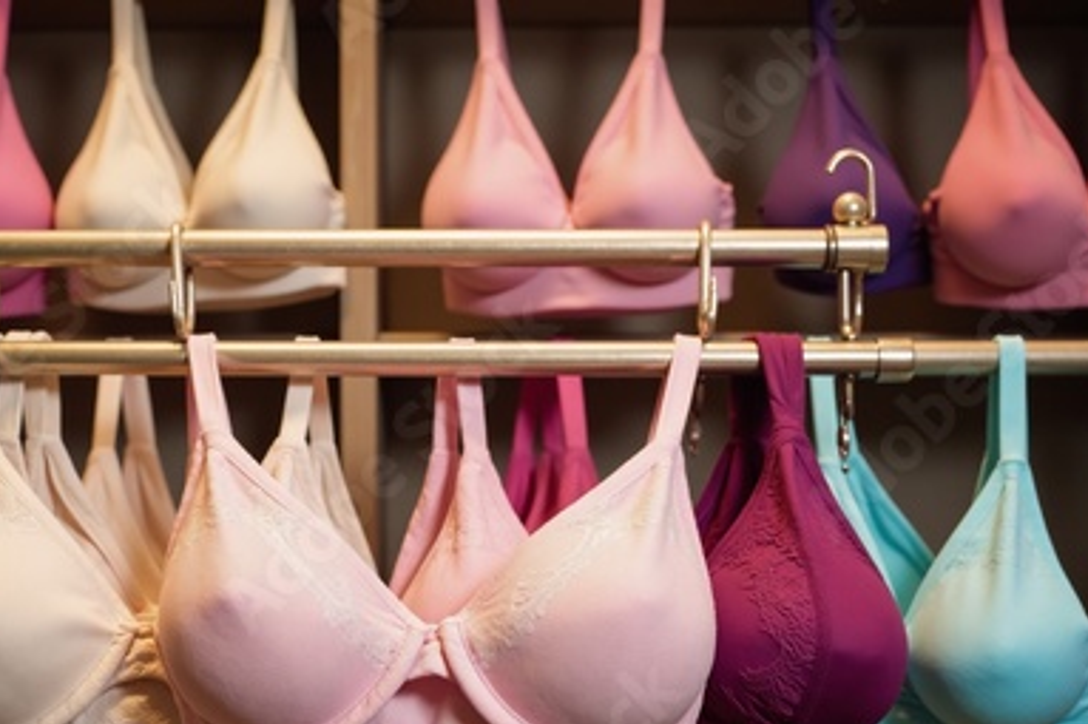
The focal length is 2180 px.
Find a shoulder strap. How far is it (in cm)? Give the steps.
Position in the image: (1007, 404)
Edges: (1004, 461), (1012, 336)
Apparent span = √((1012 − 1004)² + (461 − 336)²) = 125 px
Actual span ≈ 7.8 cm
Depth = focal length × actual span ÷ apparent span = 2180 × 7.8 ÷ 125 = 136.0 cm
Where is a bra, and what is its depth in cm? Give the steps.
Position in the image: (441, 620)
Edges: (163, 609), (708, 626)
Apparent span = √((708 − 163)² + (626 − 609)²) = 545 px
Actual span ≈ 31.4 cm
Depth = focal length × actual span ÷ apparent span = 2180 × 31.4 ÷ 545 = 125.6 cm
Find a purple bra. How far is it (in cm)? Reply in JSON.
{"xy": [788, 586], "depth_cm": 129.7}
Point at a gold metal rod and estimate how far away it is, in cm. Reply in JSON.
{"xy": [410, 251], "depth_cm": 129.0}
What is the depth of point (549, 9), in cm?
173.5
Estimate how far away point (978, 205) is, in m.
1.557
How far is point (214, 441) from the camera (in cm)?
126.3
